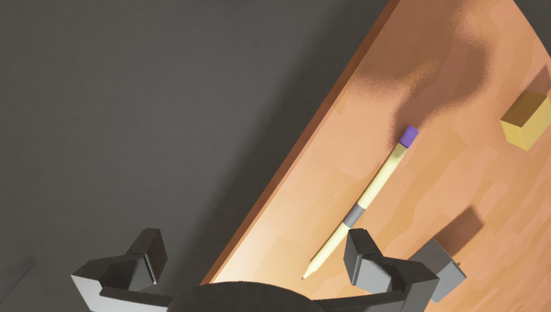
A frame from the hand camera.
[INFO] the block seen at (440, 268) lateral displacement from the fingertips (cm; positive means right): 14
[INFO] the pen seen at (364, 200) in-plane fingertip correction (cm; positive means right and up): 7, 0
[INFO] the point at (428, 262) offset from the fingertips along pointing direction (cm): 3
